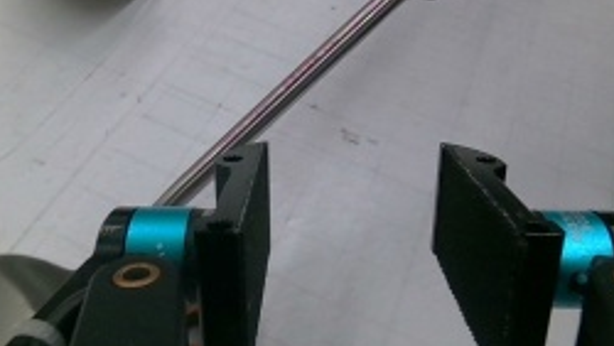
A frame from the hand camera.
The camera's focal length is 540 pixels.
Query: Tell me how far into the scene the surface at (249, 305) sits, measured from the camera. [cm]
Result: 8.1 centimetres
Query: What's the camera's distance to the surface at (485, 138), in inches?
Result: 9.3 inches
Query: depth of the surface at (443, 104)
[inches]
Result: 9.6 inches
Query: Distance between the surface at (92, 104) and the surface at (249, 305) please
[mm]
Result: 164 millimetres
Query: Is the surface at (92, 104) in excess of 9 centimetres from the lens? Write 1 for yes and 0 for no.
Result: 1
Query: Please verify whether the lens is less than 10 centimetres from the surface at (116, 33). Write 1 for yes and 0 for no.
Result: 0
